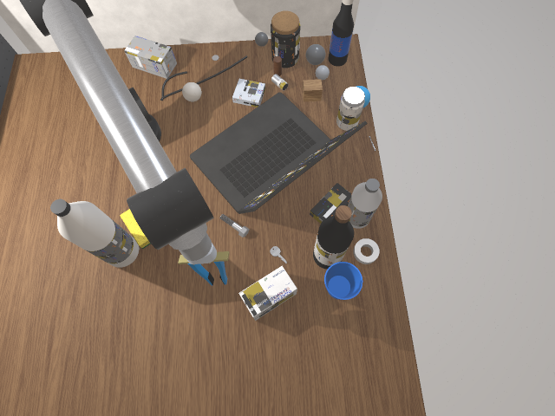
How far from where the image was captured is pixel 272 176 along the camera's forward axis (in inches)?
42.78

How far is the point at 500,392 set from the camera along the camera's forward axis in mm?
1574

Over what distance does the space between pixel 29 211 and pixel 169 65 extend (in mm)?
589

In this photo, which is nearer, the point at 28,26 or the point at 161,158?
the point at 161,158

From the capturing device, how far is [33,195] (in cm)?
109.2

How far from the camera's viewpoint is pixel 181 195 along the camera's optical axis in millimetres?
632

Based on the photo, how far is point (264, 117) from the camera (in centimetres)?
116.0

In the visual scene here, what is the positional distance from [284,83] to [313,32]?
34.0 cm

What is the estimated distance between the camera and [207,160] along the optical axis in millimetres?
1109

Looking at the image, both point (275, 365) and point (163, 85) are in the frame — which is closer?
point (275, 365)

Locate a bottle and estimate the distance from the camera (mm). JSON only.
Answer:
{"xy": [364, 203], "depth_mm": 901}

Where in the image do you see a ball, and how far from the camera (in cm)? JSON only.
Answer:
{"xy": [192, 92], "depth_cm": 115.3}

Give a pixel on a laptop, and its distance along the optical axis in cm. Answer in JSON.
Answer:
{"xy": [264, 152], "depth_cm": 111.4}

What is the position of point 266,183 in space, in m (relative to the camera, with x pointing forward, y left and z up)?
(1.079, 0.030, 0.068)

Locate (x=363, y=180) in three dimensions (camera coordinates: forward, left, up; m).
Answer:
(1.090, -0.240, 0.076)

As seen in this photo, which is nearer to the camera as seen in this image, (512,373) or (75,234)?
(75,234)

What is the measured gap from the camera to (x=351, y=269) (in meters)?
0.931

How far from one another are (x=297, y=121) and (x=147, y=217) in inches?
25.62

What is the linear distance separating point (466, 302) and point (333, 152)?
105.4cm

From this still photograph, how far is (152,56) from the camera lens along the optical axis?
117.7 cm
